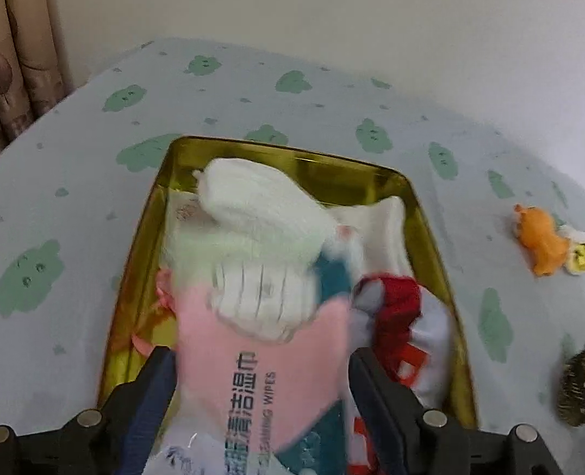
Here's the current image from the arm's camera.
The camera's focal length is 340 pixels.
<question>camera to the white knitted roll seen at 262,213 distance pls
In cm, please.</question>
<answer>17.3 centimeters</answer>
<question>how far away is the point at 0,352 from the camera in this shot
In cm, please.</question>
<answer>13.5 centimeters</answer>
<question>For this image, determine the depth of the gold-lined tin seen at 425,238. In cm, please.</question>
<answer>21.1 centimeters</answer>
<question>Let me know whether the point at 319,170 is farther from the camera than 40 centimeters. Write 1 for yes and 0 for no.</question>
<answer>0</answer>
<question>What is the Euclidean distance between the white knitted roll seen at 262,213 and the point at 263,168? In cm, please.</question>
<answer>3.3 centimeters</answer>
